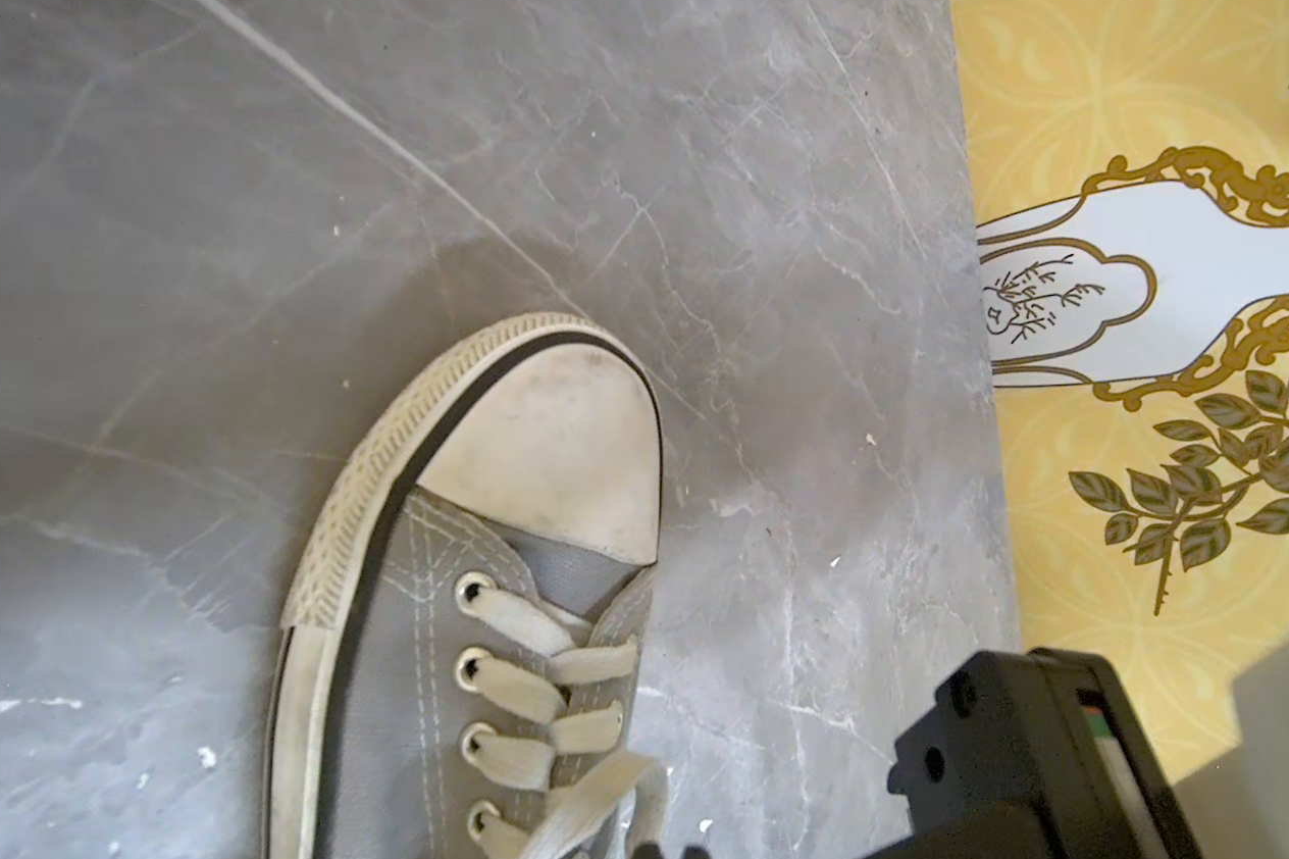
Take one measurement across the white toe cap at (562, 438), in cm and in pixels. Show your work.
Physical size ≈ 4.7 cm
Edge pixels: (531, 534), (593, 346)
Apparent size = √((593 − 531)² + (534 − 346)²) = 198 px
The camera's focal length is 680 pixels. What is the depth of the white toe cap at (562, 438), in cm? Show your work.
Distance = focal length × physical size ÷ apparent size = 680 × 4.7 ÷ 198 = 16.1 cm
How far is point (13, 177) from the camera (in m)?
0.126
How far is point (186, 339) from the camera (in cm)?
14.5
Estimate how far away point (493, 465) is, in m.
0.152
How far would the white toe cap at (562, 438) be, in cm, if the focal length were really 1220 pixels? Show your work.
Distance = focal length × physical size ÷ apparent size = 1220 × 4.7 ÷ 198 = 29.0 cm
